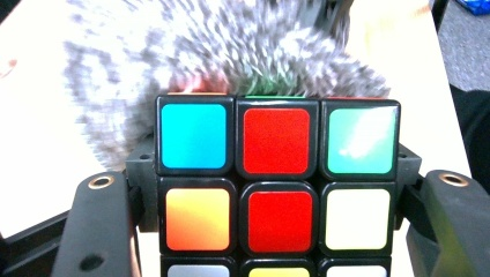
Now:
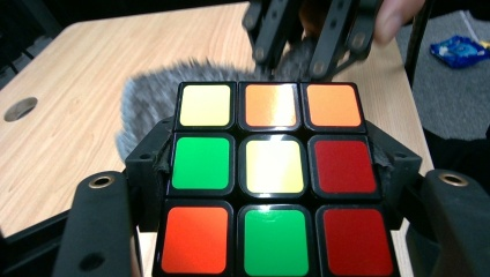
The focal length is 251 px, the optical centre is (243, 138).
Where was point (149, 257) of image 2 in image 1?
hidden
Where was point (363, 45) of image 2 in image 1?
moved
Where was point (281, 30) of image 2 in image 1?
out of view
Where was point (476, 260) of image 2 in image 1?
on the gripper
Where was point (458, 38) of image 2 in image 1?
out of view
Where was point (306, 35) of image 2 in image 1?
out of view
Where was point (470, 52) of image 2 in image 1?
out of view
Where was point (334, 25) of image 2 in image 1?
out of view
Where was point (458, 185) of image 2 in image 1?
on the gripper
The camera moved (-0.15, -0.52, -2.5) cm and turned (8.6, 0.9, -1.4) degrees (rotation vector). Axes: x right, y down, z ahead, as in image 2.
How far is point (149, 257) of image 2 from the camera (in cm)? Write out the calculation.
Match in image 1: hidden, so can't triangulate
Estimated depth ≈ 20.0 cm
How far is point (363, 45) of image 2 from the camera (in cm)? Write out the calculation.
Match in image 1: it moved, so can't triangulate
Estimated depth ≈ 12.3 cm
